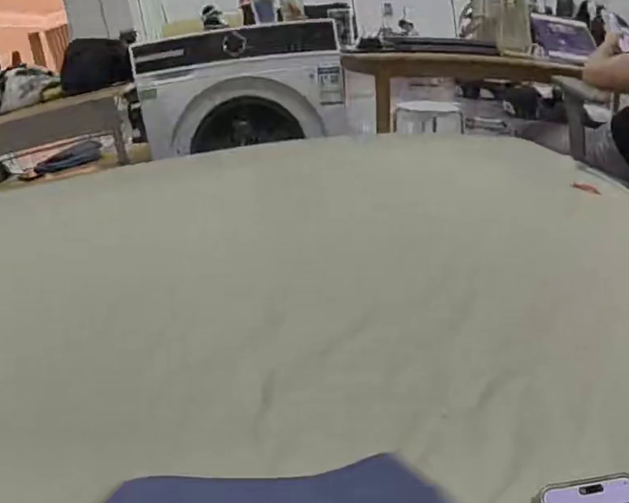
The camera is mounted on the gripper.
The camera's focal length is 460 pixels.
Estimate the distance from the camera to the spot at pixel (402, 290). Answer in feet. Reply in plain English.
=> 1.4 ft or so.
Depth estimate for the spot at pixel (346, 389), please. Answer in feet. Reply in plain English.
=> Estimated at 1.0 ft.
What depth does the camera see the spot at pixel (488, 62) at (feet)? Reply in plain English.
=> It's 4.3 ft away.
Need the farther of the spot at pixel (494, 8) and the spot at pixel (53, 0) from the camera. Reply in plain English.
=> Looks like the spot at pixel (53, 0).
